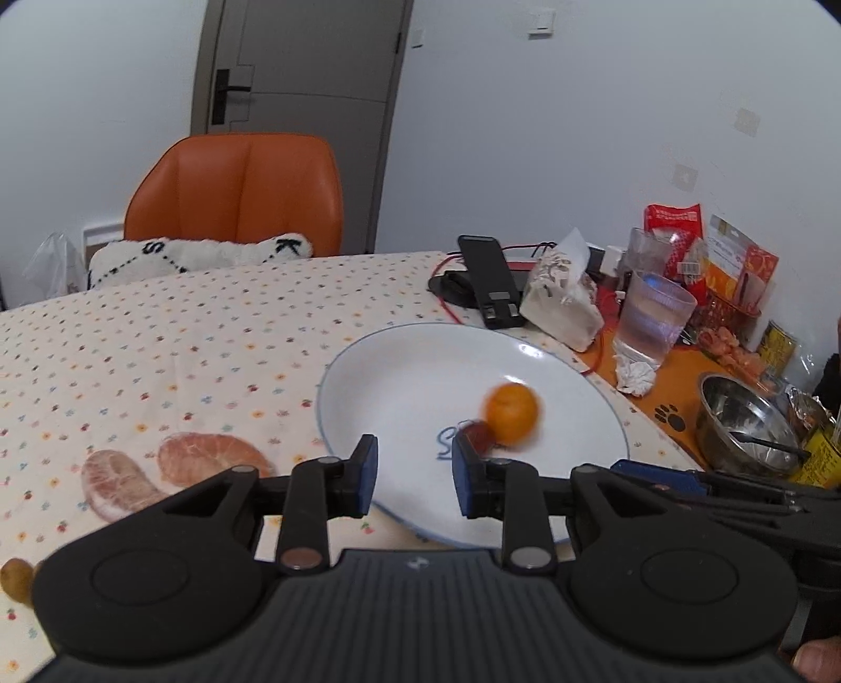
> Report the depth value at the metal bowl located at (731, 406).
1: 19 cm 2: 32 cm 3: 11 cm 4: 56 cm
2
> Report the depth value at the white plate.
1: 60 cm 2: 7 cm 3: 14 cm 4: 29 cm
4
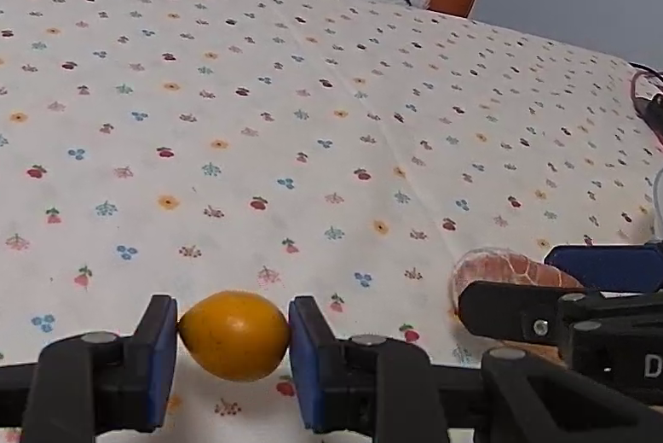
> Report the depth value at the small yellow fruit.
1: 25 cm 2: 8 cm 3: 14 cm
3
